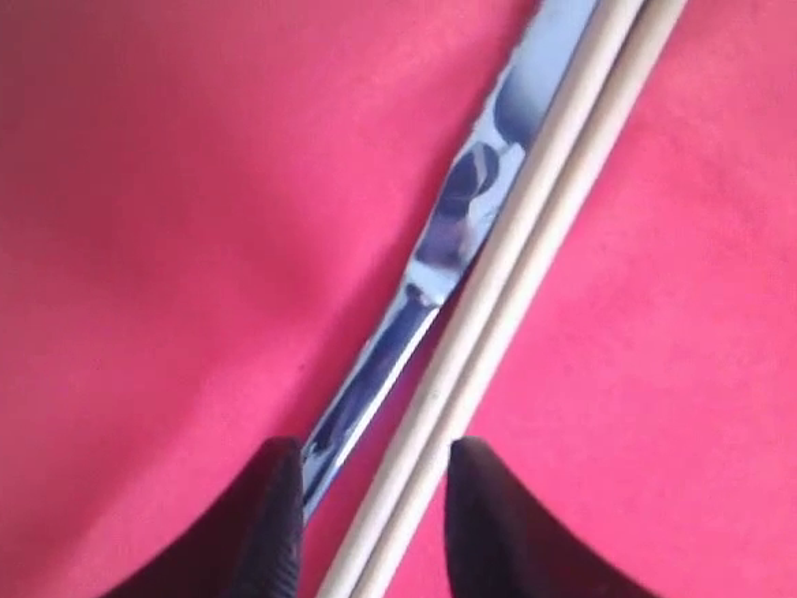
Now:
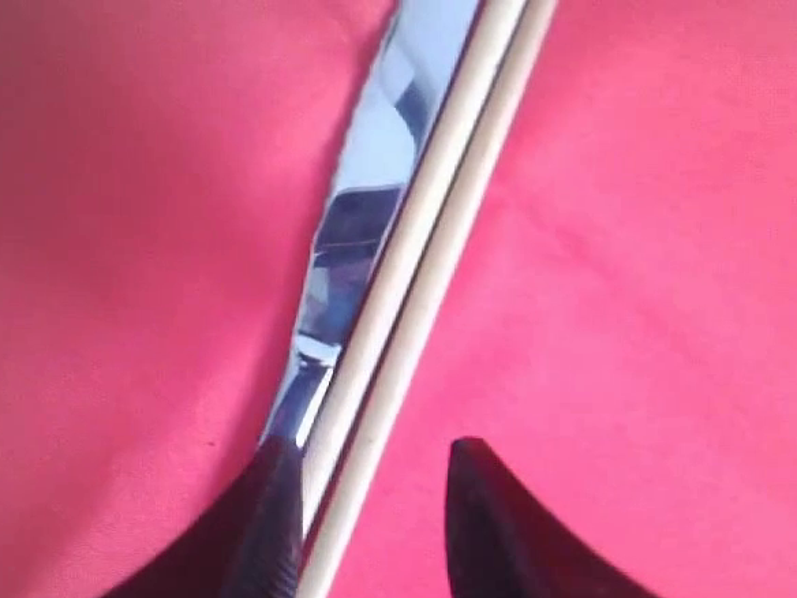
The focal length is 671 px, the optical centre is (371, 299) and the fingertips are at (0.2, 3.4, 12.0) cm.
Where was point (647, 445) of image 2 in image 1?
[770, 406]
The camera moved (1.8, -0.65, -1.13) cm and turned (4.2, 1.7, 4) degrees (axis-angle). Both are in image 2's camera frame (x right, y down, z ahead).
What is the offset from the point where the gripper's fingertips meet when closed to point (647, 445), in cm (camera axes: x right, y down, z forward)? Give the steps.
Same point in image 1: (770, 406)
Lens distortion: small
Without the rotation = (770, 406) rotated by (-4.2, -1.7, -4) degrees = (757, 427)
Parallax in x = 757 − 647 = 110 px
Pixels from centre = 757 − 371 = 386 px
Depth = (focal length × move right − pixels from centre × move ahead) ÷ parallax = (671 × 1.8 − 386 × (-1.13)) ÷ 110 = (1207.8 − (-436.18)) ÷ 110 = 1643.98 ÷ 110 = 14.9 cm
Right of the camera = (x − centre x) × depth ÷ focal length = (647 − 371) × 14.9 ÷ 671 = 6.1 cm
Down from the camera = (y − centre y) × depth ÷ focal length = (445 − 299) × 14.9 ÷ 671 = 3.2 cm
From the fingertips = (right, down, depth) − fingertips = (6.1, 3.2, 14.9) − (0.2, 3.4, 12.0) = (5.9, -0.2, 2.9) cm
Between the fingers? no
